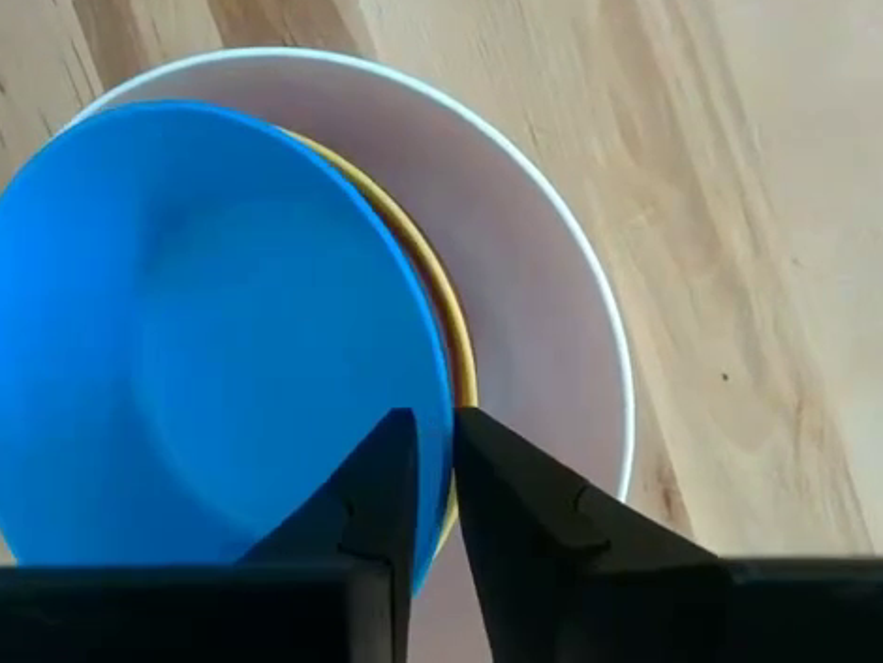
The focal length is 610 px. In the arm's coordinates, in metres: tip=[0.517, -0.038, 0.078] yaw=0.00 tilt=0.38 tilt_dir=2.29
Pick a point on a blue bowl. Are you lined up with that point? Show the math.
Blue bowl: pixel (194, 335)
Spot straight below the gripper: (484, 368)
Gap right in the image ~ -0.069 m
Gap up in the image ~ 0.013 m
Image right, in the arm's axes = (cos(yaw), sin(yaw)) = (cos(0.00), sin(0.00)) = (1.000, 0.000)
Image up, in the arm's axes = (-sin(yaw), cos(yaw)) = (0.000, 1.000)
Move = gap right * image right + gap up * image up = -0.069 * (1.000, 0.000) + 0.013 * (0.000, 1.000) = (-0.069, 0.013) m
Goal = tip + move = (0.517, -0.038) + (-0.069, 0.013) = (0.448, -0.025) m
Distance to move = sqrt((-0.069)**2 + 0.013**2) = 0.070 m
Lined up (within 0.02 m)? 0.070 >= 0.02, so no
